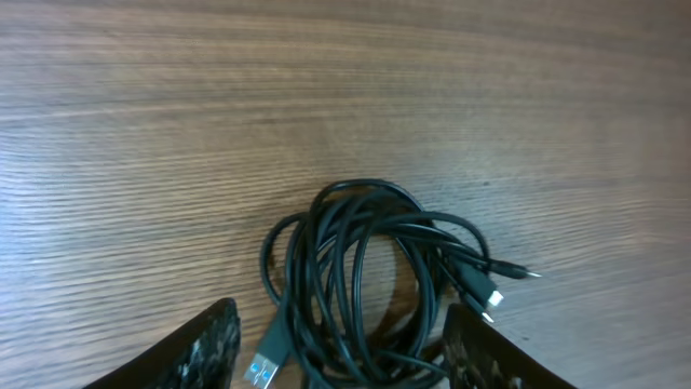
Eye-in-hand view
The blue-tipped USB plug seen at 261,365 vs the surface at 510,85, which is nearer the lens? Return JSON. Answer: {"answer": "blue-tipped USB plug seen at 261,365"}
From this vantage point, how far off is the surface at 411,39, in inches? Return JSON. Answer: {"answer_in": 7.9}
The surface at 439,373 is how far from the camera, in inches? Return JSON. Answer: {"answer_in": 6.7}
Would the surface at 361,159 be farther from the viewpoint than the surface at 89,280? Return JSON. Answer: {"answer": true}
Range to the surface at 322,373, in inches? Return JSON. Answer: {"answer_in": 5.9}
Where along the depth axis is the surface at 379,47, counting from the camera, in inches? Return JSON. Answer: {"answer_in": 7.6}
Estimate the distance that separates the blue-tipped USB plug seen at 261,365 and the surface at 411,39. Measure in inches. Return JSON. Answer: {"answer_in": 7.4}
